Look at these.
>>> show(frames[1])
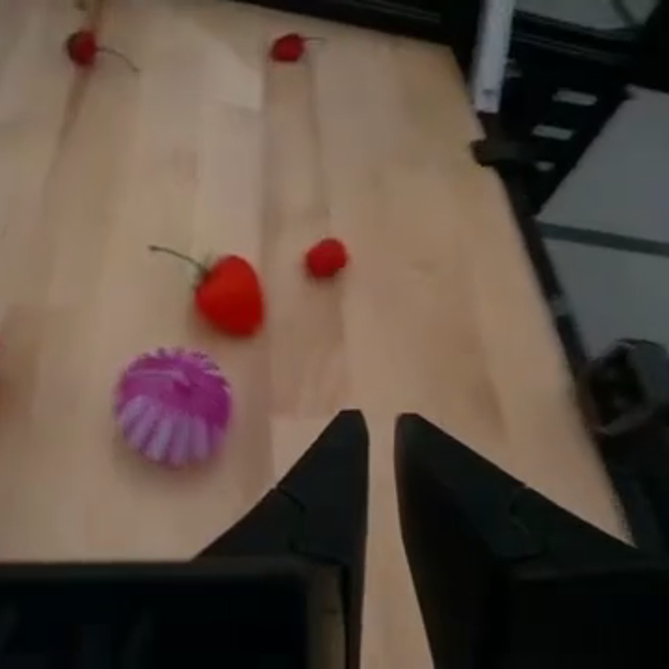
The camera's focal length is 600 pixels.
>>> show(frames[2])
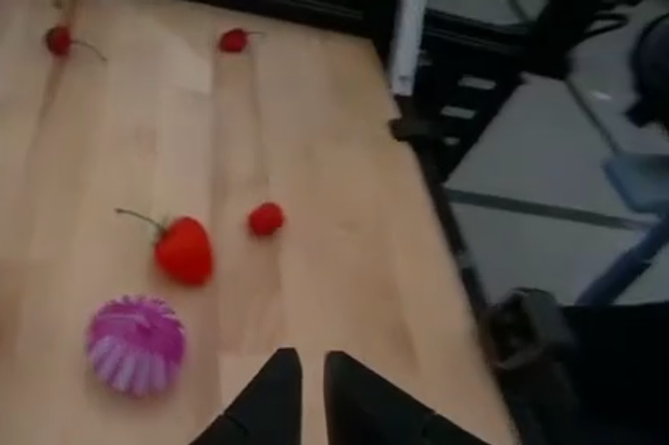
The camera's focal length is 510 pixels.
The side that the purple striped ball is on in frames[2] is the left.
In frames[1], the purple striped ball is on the left.
